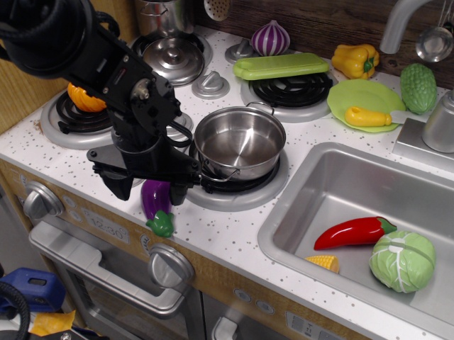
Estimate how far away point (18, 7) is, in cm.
18.2
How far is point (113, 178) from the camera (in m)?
0.39
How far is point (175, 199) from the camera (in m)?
0.41
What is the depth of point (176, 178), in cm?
39.1
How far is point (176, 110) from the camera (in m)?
0.34
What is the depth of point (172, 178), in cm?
39.5
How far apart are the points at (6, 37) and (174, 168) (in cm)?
20.5
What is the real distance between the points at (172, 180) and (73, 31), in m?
0.20
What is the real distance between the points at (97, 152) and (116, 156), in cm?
1.8
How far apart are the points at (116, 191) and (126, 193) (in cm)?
2.0
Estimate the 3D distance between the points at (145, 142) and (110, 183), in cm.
8.5
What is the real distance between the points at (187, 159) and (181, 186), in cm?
2.5
